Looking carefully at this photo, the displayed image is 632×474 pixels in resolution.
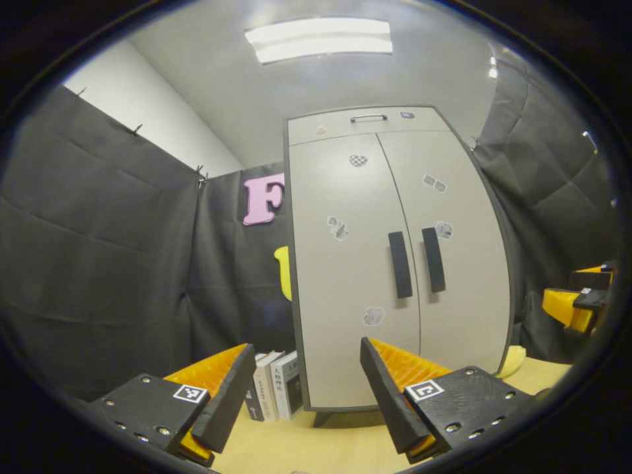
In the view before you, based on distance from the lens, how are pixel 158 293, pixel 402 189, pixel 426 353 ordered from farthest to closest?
pixel 158 293
pixel 402 189
pixel 426 353

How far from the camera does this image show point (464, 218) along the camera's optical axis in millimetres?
437

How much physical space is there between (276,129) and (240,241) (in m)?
1.812

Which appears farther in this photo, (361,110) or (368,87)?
(368,87)

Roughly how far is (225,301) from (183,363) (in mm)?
481

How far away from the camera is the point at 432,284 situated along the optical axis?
386 mm

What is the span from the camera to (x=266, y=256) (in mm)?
1068

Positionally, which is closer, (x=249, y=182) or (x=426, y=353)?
(x=426, y=353)

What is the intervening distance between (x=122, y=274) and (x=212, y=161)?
1.762 m

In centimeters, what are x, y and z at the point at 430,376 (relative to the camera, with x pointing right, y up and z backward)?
(6.4, -8.4, -7.7)

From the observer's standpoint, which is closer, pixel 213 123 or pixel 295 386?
pixel 295 386

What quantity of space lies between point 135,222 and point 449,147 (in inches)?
51.20

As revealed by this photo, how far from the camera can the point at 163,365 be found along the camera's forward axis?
0.622 m

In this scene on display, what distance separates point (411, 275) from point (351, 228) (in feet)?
0.613

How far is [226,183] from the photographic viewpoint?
4.142ft

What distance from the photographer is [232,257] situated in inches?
42.88

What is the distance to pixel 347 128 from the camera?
0.585m

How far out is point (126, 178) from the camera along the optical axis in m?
0.670

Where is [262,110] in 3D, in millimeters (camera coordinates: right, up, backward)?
(-557, 1582, -1867)

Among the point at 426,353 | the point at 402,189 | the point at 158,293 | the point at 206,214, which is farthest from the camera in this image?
the point at 206,214

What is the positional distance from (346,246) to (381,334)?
0.811ft

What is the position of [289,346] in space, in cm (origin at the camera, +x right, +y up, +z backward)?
(-12.1, -62.0, -91.5)

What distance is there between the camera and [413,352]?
385mm
